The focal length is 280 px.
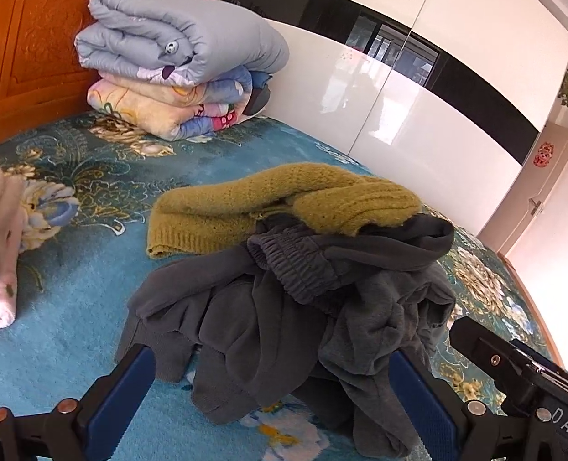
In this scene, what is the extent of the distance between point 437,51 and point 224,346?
5.582ft

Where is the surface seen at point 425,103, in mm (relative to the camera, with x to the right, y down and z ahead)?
(775, -716, 1295)

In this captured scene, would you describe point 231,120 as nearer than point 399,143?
Yes

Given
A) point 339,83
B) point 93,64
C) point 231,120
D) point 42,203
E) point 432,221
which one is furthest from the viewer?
point 339,83

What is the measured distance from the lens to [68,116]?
622 mm

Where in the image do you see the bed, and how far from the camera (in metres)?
(91,271), 0.295 metres

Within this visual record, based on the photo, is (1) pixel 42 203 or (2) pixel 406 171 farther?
(2) pixel 406 171

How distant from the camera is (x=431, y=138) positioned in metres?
1.378

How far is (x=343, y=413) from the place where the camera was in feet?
0.820

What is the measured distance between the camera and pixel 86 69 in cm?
64.3

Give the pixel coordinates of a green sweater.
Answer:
(265,207)

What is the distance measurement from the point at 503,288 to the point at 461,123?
91.3 centimetres

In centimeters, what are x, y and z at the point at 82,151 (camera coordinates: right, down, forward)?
(-45.0, -19.5, 50.2)

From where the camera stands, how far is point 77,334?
22.6 centimetres

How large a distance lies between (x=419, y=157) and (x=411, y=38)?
0.701 meters

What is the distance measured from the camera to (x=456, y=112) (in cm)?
126.3

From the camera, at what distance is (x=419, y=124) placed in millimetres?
1361

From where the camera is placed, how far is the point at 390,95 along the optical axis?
1.331 m

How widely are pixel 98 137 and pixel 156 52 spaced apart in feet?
0.852
